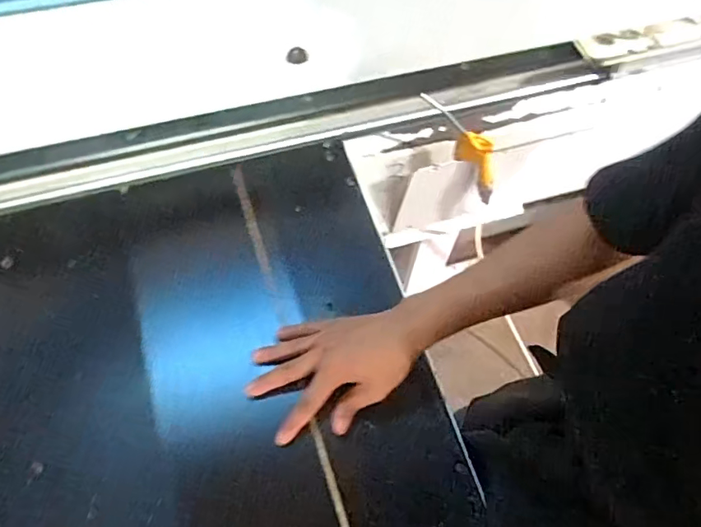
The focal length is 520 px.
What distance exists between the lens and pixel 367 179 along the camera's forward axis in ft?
2.60

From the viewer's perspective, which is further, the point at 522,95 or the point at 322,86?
the point at 522,95

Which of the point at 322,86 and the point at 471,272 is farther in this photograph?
the point at 322,86

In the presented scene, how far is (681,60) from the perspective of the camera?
32.61 inches

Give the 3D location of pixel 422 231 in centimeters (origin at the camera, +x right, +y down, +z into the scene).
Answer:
(14.0, -6.1, 101.3)

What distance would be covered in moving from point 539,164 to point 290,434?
0.60 meters

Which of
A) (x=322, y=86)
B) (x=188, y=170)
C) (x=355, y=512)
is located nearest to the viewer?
(x=355, y=512)

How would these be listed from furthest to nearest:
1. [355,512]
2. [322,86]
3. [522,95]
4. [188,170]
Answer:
[522,95] → [188,170] → [322,86] → [355,512]

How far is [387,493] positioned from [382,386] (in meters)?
0.11

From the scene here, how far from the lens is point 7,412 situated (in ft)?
1.83

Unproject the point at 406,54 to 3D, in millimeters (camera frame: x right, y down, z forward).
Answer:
(64, -241, 602)

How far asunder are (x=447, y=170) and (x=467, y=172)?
43mm

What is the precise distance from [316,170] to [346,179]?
42 mm

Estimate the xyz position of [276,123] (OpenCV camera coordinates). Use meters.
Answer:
(-0.105, -0.198, 0.737)

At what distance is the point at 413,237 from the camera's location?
1.01 metres

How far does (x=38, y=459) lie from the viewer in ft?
1.73

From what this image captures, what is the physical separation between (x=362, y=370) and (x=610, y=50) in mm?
627

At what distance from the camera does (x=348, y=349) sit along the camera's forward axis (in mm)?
535

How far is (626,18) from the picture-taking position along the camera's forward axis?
66.3 centimetres

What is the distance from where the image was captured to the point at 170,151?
724 mm

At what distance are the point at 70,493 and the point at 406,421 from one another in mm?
346

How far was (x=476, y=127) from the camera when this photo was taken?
78.0 cm

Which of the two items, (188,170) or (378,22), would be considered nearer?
(378,22)
